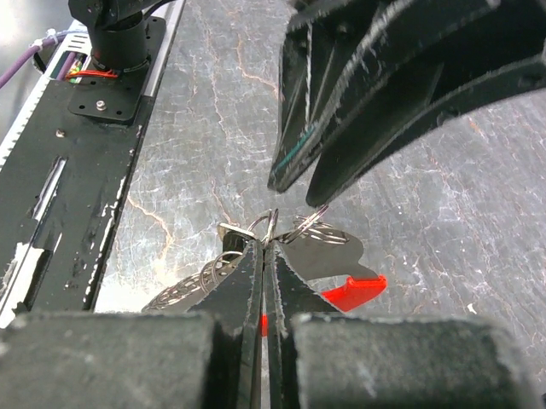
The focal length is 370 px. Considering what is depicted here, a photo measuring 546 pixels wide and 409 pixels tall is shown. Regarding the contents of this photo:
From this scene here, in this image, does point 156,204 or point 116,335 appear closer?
point 116,335

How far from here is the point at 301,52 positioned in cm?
18.3

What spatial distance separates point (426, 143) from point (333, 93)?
373 mm

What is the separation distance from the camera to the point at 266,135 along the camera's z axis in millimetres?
438

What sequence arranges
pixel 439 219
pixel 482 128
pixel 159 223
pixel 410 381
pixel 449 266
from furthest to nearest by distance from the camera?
pixel 482 128 → pixel 439 219 → pixel 449 266 → pixel 159 223 → pixel 410 381

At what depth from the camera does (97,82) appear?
421mm

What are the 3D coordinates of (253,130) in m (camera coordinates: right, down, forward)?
(-0.023, -0.088, 0.439)

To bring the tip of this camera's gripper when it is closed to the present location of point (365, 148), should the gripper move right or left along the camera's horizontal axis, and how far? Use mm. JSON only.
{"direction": "right", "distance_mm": 48}

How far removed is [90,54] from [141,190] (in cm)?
19.5

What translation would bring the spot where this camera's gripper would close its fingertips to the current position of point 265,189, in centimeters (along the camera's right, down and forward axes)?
(-0.4, -3.3, 24.7)

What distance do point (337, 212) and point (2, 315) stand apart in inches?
12.34

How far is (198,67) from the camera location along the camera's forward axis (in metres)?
0.482

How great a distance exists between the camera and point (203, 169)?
39.6 cm

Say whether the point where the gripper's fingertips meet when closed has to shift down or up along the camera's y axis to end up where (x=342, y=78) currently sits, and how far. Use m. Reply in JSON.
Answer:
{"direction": "up", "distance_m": 0.067}

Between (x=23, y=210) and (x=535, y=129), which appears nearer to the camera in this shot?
(x=23, y=210)

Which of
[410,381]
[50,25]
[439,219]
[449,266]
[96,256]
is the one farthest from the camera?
[50,25]

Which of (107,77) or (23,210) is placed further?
(107,77)

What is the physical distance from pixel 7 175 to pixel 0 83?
0.094 meters

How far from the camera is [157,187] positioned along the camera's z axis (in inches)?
14.76

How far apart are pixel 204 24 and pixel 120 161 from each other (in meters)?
0.271

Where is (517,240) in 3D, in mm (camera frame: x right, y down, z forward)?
(278, 41, 420)

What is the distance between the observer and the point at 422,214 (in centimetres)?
41.6

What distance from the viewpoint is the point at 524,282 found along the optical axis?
39.2cm

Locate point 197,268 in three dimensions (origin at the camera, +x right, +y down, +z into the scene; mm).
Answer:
(-69, 59, 337)

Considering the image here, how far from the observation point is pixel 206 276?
18.3cm

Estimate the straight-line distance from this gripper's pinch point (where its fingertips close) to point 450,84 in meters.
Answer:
0.101
